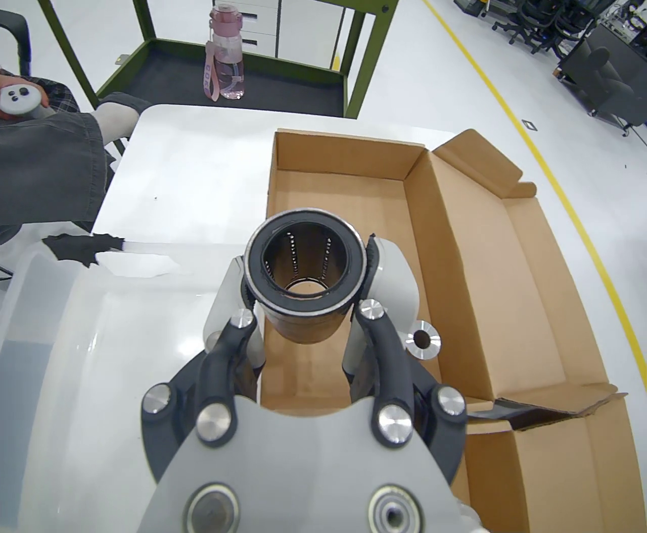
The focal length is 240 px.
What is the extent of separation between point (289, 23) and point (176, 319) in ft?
6.031

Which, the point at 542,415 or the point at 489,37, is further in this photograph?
the point at 489,37

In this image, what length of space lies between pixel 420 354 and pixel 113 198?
42.3cm

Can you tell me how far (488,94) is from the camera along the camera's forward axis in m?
1.820

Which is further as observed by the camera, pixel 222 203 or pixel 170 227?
pixel 222 203

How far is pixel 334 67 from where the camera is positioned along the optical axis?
1.712 metres

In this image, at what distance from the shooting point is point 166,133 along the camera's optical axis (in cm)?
37.6

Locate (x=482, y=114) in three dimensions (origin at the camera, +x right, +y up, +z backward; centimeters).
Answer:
(120.5, 103.6, -165.9)

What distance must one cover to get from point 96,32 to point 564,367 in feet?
9.020

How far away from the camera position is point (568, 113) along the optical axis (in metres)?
2.015

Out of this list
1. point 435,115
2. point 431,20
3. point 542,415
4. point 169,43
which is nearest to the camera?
point 542,415

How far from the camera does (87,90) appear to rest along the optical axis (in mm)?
517

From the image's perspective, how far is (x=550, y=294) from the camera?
0.343 m

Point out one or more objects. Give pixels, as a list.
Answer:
- bearing (303, 323)

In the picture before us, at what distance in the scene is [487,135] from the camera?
1.544 m

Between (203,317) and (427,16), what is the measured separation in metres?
3.676

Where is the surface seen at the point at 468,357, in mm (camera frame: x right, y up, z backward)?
(153, -100, -235)

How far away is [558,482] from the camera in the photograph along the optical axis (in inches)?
7.84
